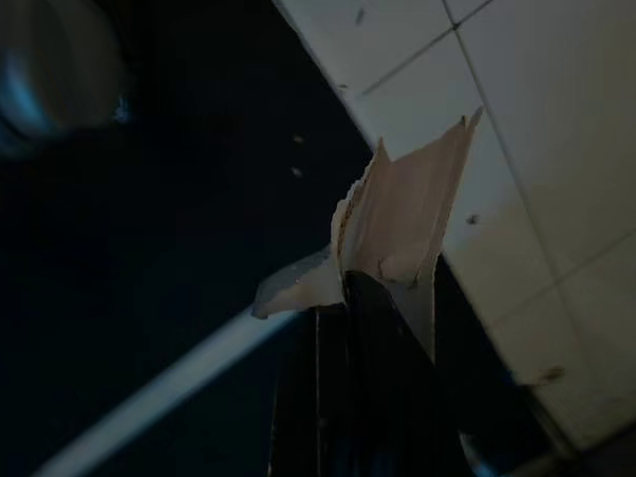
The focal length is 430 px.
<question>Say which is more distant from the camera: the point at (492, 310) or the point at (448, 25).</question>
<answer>the point at (492, 310)</answer>
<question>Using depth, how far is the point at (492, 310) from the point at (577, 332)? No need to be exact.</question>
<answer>approx. 225 mm</answer>
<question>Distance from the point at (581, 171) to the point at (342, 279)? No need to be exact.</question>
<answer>approx. 895 mm</answer>
